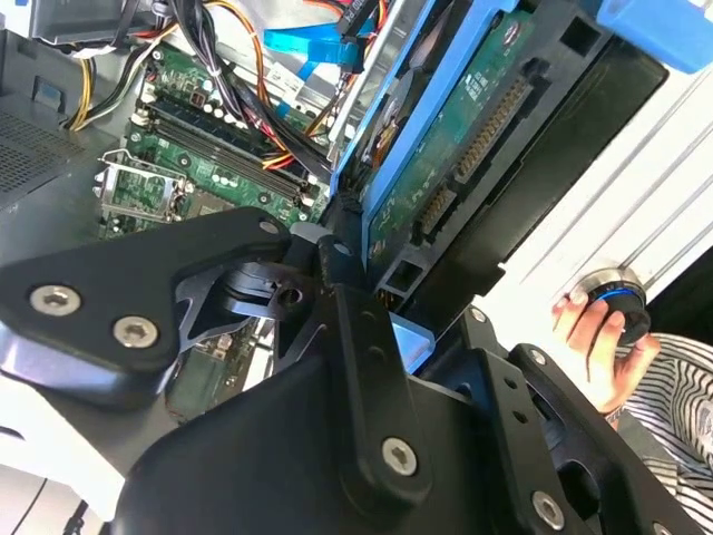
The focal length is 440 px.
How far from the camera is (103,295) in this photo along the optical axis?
6.9 cm

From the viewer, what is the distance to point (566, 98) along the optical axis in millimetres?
85

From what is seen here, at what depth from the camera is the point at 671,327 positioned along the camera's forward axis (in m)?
0.723

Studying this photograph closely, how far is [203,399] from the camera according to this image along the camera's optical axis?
0.430 metres

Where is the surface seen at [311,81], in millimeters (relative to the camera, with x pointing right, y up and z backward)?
(-35, 150, -361)

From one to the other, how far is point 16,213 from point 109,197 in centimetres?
10.7

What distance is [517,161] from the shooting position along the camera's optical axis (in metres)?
0.094

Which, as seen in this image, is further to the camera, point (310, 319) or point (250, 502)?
point (310, 319)

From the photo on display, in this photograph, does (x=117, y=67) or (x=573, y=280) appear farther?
(x=573, y=280)

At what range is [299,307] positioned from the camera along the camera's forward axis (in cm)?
11.2

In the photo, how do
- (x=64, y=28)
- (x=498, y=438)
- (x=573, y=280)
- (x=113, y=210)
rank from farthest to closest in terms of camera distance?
(x=573, y=280) > (x=113, y=210) > (x=64, y=28) > (x=498, y=438)

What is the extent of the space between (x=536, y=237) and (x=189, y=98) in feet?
1.116

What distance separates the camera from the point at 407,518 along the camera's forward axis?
6.1 centimetres

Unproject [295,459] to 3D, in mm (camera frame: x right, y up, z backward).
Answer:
(-8, -28, -62)

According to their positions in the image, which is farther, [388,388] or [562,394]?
[562,394]

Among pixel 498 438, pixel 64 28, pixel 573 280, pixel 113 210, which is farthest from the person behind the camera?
pixel 573 280

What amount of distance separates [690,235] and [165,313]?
0.512 metres

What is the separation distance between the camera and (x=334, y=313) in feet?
0.294

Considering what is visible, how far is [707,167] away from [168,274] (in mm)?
484

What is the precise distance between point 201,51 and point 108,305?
26.4 centimetres

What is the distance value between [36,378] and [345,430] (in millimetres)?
44

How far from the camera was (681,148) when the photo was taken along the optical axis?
1.275ft

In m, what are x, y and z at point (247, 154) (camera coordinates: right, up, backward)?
(-0.086, 0.090, -0.359)
